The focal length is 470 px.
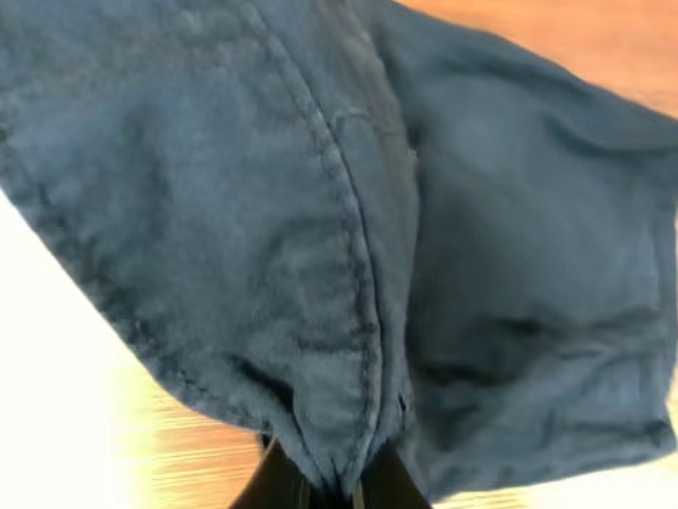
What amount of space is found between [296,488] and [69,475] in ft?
0.90

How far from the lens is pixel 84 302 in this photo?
0.27 m

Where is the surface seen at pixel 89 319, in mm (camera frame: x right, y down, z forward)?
(-146, 38, 272)

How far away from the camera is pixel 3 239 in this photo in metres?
0.26

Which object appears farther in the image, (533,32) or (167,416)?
(533,32)

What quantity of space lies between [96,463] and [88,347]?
0.226 ft

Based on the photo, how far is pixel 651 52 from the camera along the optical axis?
35.1cm

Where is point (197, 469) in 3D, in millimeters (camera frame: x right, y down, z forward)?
(-87, 131, 283)

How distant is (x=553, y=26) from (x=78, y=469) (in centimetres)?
42.8

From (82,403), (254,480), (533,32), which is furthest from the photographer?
(533,32)

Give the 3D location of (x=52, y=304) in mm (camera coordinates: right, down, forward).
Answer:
(-166, 29, 267)

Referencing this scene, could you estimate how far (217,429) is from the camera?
28.5 cm

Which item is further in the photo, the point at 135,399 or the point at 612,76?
the point at 612,76

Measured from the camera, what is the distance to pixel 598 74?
1.124ft

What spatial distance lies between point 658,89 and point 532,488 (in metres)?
0.31

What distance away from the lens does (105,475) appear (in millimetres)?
272

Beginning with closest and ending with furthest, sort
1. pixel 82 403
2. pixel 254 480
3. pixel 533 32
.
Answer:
pixel 254 480, pixel 82 403, pixel 533 32

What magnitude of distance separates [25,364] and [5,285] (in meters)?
0.05

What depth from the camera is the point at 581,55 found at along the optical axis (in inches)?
13.36

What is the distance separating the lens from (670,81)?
355mm

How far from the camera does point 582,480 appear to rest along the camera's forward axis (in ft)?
1.10

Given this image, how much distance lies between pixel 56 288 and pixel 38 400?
0.07 meters

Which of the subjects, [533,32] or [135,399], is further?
[533,32]
